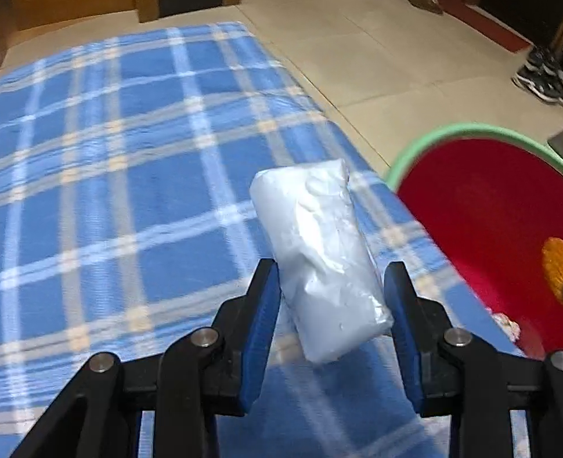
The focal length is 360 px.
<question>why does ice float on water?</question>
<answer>Ice is less dense than liquid water, so it floats.</answer>
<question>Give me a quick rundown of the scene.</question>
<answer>A black two-finger gripper is reaching over a blue and white plaid cloth, with a shiny white wrapped item between its fingers. A red container with a pale green rim sits on the right. Tiled floor shows at the top, with a dark shoe near the upper right corner.</answer>
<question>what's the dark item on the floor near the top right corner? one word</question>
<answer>Shoe</answer>
<question>From where this photo was taken, how far away is the point at <57, 8>? I need it in centimeters.</question>
<answer>138.5</answer>
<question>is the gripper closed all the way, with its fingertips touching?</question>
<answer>No, they're apart.</answer>
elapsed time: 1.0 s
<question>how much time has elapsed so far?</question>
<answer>1.0 s</answer>
